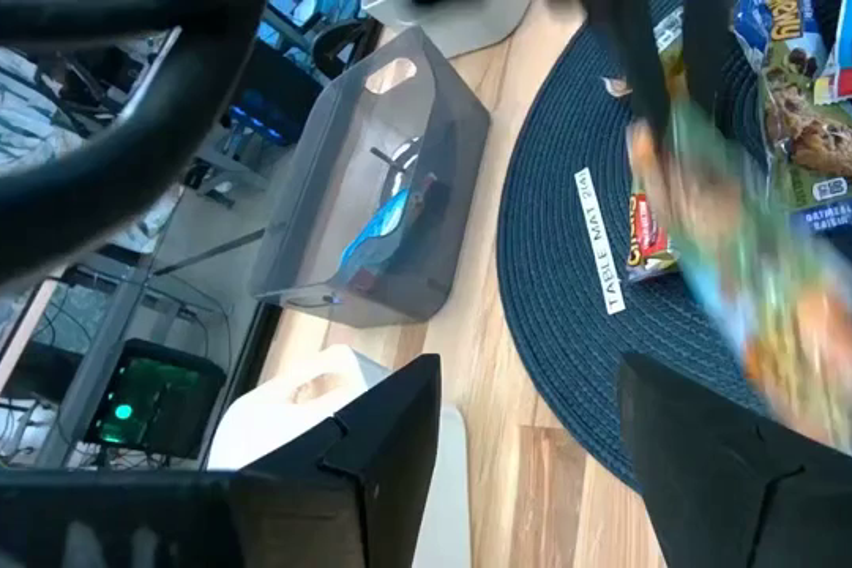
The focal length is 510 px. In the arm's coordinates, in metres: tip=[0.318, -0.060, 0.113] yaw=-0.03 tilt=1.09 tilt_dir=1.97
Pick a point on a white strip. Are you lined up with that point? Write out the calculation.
White strip: pixel (584, 183)
Where the gripper would land if it went straight down: (722, 485)
Gap right in the picture ~ -0.033 m
Gap up in the picture ~ 0.174 m
Picture right, in the arm's axes = (cos(yaw), sin(yaw)) = (cos(-0.03), sin(-0.03)) = (1.000, -0.030)
Picture up, in the arm's axes = (-sin(yaw), cos(yaw)) = (0.030, 1.000)
Move = gap right * picture right + gap up * picture up = -0.033 * (1.000, -0.030) + 0.174 * (0.030, 1.000) = (-0.028, 0.175) m
Goal = tip + move = (0.318, -0.060) + (-0.028, 0.175) = (0.290, 0.115) m
Length of the move = sqrt((-0.028)**2 + 0.175**2) = 0.177 m
Lined up (within 0.02 m)? 0.177 >= 0.02, so no
